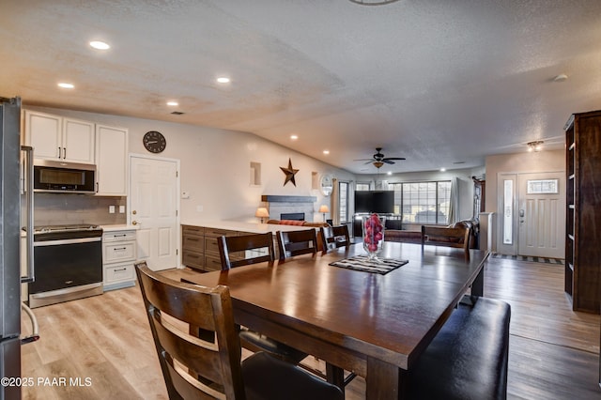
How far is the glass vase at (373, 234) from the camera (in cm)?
188.5
